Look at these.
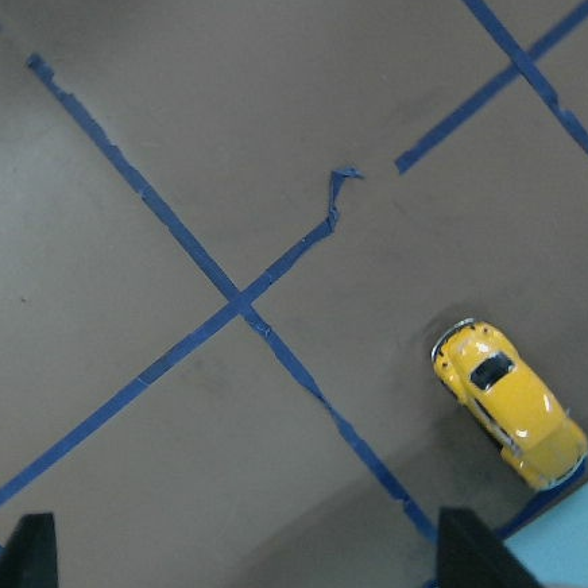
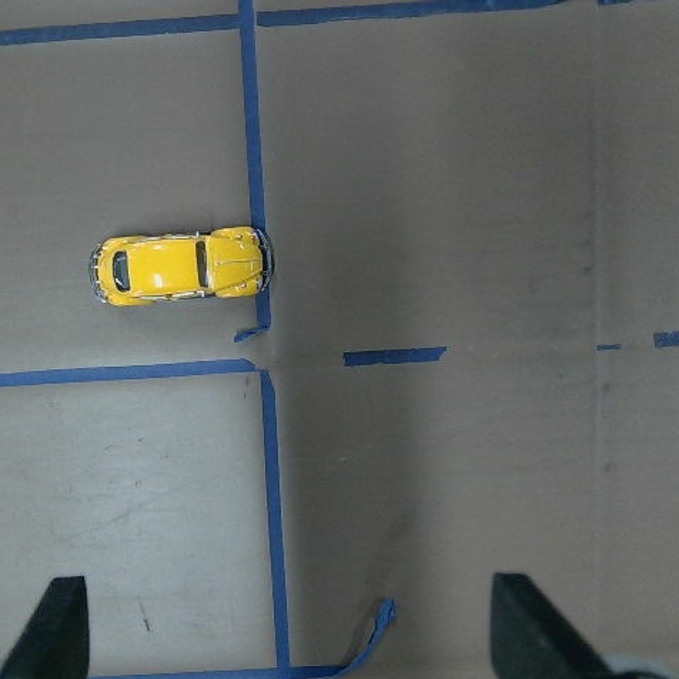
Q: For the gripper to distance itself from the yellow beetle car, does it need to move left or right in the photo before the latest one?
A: Left.
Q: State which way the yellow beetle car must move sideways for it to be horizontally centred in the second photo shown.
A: Right.
